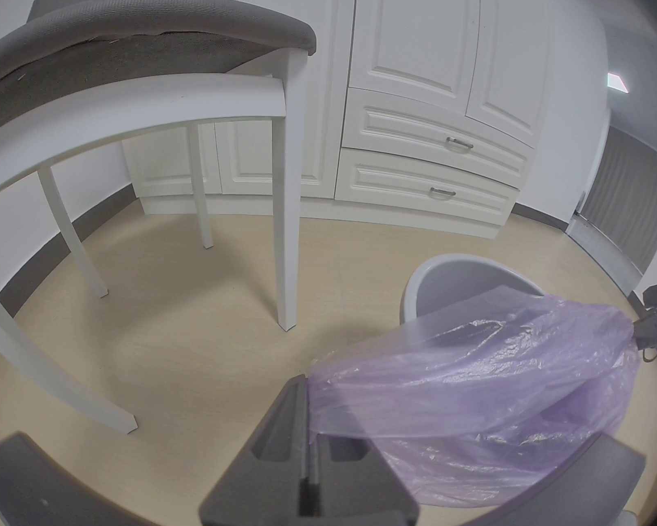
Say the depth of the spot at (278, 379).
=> approximately 31.1 centimeters
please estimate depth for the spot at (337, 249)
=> approximately 64.1 centimeters
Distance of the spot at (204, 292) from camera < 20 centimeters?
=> no
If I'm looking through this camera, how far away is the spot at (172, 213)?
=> approximately 71.0 centimeters
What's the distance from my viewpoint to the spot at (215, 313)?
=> approximately 39.4 centimeters
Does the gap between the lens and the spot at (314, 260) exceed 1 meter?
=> no
